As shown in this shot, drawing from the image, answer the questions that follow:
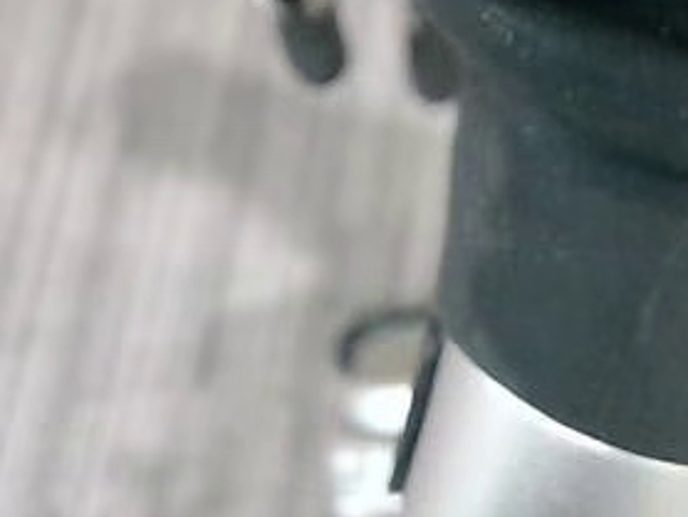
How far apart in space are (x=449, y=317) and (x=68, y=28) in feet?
1.85

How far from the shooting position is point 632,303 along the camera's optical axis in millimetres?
86

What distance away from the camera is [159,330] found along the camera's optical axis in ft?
1.93

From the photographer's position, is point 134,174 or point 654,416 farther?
point 134,174

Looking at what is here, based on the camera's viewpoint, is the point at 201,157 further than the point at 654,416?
Yes

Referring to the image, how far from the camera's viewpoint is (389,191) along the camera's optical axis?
1.997ft

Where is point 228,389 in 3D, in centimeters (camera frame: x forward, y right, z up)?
(58.6, -8.3, -9.8)

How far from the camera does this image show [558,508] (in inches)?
5.03

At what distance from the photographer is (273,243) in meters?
0.60

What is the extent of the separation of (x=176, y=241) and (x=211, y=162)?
0.07 meters

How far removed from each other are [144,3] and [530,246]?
589mm

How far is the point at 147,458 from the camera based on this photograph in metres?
0.58

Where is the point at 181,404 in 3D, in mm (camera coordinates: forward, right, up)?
(583, -116, -108)

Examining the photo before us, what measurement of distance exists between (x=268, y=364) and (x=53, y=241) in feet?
0.59

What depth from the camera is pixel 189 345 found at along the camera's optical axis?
0.59 m

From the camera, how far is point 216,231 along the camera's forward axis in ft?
1.96

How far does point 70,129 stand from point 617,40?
591mm

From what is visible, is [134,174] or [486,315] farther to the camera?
[134,174]

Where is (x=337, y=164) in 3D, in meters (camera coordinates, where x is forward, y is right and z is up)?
(0.609, -0.003, 0.076)

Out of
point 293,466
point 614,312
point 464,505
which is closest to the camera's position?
point 614,312

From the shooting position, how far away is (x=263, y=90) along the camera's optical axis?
0.61 meters

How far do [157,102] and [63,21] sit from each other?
0.301 ft

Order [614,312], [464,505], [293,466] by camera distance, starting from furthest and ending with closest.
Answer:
[293,466] → [464,505] → [614,312]
